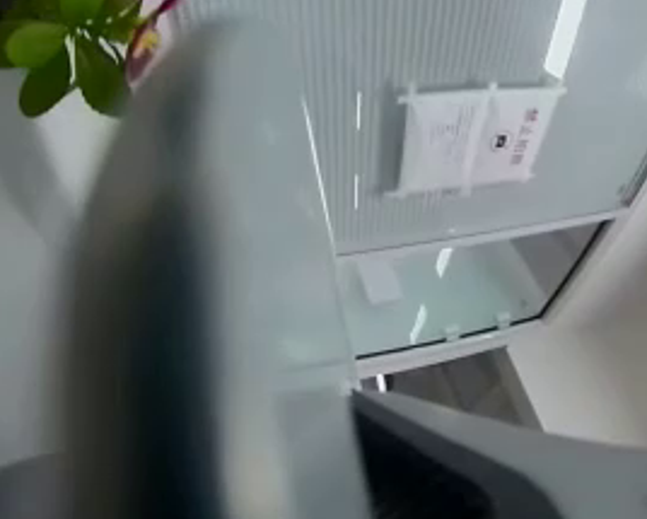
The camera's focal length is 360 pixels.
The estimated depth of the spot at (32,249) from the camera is 21.3 cm.
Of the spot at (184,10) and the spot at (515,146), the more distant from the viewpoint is the spot at (515,146).
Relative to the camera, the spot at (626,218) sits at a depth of 131.4 cm.
